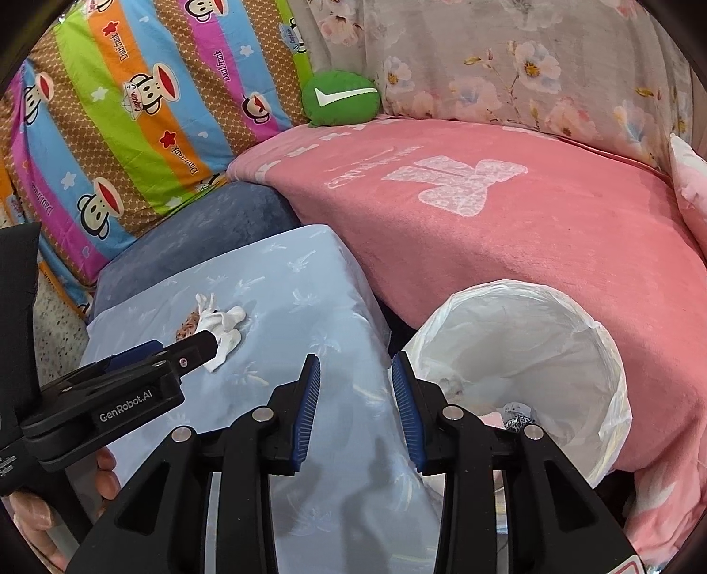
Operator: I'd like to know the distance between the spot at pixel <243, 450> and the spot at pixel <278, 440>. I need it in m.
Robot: Roughly 0.012 m.
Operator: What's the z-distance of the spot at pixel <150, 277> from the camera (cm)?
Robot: Approximately 58.5 cm.
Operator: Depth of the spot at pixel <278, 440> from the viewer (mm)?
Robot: Somewhere near 72 mm.
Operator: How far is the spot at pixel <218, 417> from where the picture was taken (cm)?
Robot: Around 25.3 cm.
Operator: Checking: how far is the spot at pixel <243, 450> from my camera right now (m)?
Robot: The camera is 0.063 m from the spot at pixel <243, 450>.
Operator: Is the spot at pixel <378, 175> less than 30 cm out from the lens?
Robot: no
